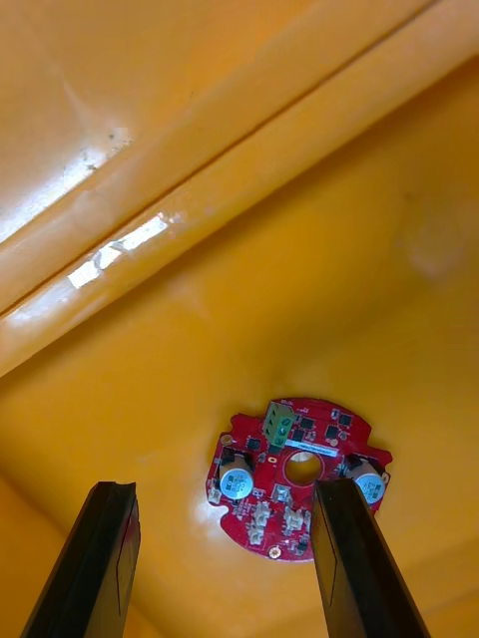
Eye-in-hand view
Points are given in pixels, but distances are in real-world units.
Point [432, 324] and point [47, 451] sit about 20.6 cm from each other.
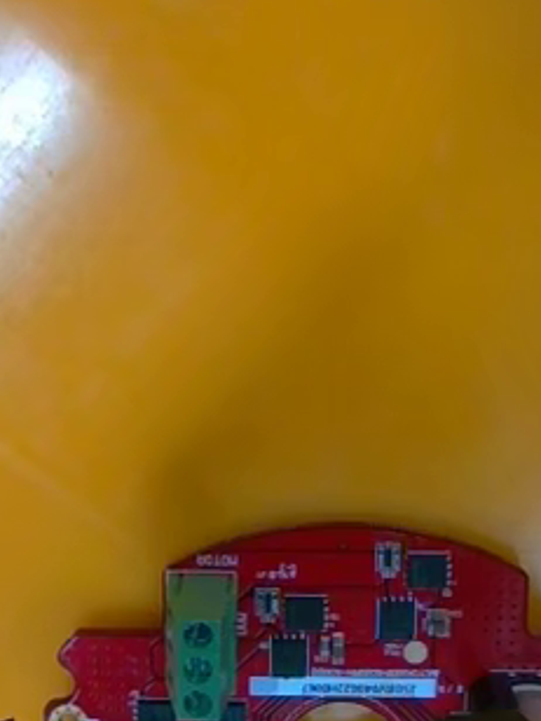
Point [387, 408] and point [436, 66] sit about 4.7 cm from each other.
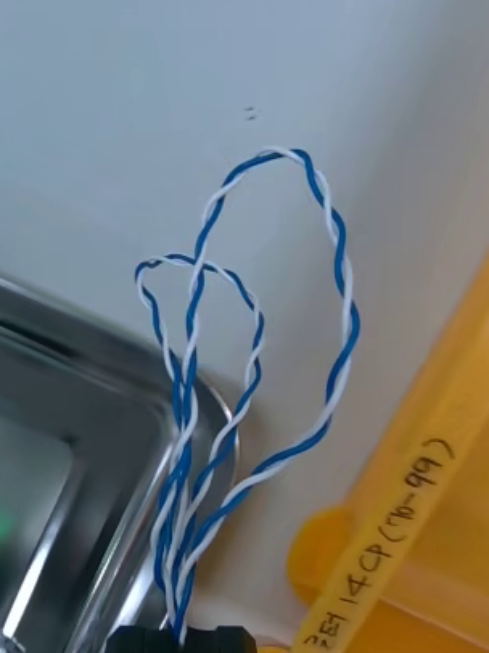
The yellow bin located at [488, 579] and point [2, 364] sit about 21.9 cm from each other.
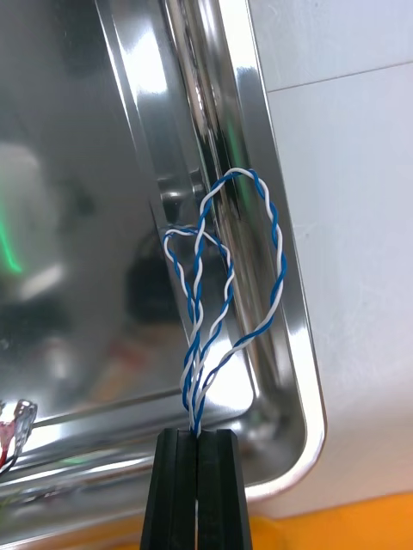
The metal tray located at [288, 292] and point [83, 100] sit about 12.8 cm from each other.
